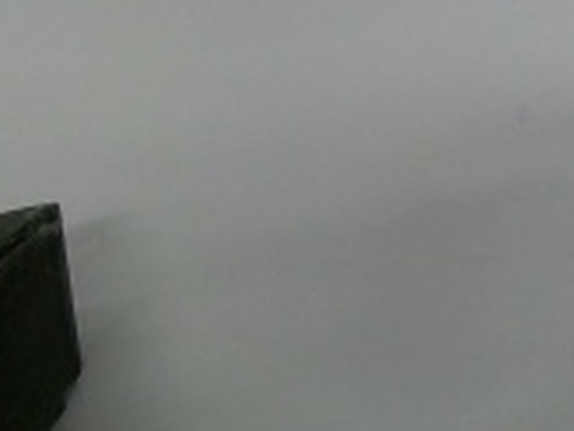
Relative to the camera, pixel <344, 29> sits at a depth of 5.0 inches.
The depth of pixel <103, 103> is 5.0 inches.
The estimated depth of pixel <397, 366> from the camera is 4.1 inches.
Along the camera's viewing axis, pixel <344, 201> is 4.5 inches out.
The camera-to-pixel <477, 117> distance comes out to 4.6 inches.
